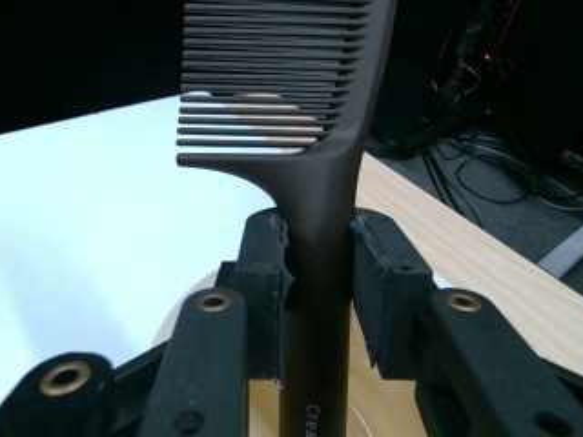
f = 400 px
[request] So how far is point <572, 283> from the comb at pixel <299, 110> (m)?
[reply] 1.41m
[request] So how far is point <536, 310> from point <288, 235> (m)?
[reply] 0.27m
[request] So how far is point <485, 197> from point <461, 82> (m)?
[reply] 0.51m
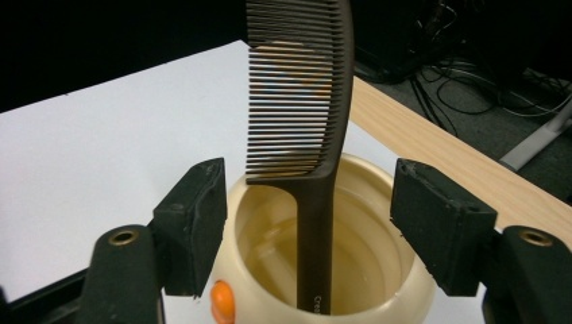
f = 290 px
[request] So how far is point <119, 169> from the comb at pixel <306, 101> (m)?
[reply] 0.24m
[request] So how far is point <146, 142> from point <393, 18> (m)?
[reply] 1.44m
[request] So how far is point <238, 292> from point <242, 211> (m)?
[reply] 0.03m
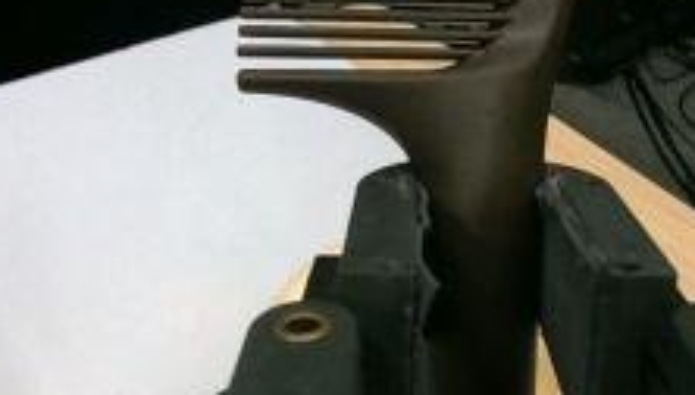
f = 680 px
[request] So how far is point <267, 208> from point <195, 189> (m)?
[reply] 0.04m
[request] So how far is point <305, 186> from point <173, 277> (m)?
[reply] 0.09m
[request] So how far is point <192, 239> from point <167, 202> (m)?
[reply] 0.03m
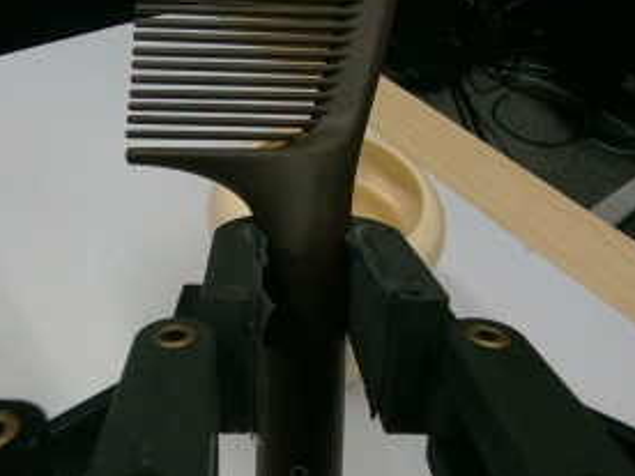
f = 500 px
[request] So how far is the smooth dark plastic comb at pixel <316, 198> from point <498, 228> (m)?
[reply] 0.29m
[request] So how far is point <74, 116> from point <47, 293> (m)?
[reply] 0.17m
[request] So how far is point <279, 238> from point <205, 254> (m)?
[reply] 0.22m
